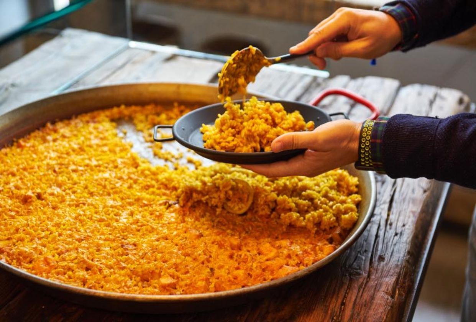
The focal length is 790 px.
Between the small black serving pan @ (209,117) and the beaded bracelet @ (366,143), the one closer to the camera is the beaded bracelet.
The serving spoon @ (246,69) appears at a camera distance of 1094 mm.
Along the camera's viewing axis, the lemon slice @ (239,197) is 1072 mm out.
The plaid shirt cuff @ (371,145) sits 973 mm from the camera.
